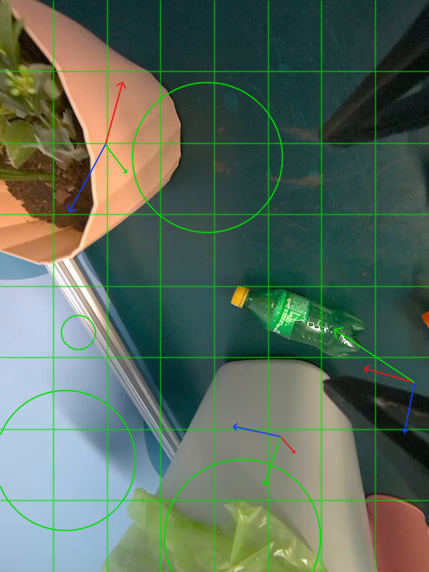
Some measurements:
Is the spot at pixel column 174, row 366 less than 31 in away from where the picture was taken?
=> yes
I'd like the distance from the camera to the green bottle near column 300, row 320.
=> 12.7 in
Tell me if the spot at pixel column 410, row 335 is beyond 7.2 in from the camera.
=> yes
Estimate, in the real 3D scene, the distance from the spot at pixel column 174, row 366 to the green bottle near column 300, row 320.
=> 13.4 in
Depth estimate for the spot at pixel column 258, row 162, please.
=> 11.0 in
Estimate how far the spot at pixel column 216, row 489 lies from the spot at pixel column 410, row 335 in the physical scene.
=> 11.8 in
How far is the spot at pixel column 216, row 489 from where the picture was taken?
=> 11.0 in
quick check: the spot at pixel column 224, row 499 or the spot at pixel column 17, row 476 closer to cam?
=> the spot at pixel column 224, row 499
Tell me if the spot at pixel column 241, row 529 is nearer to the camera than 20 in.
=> yes
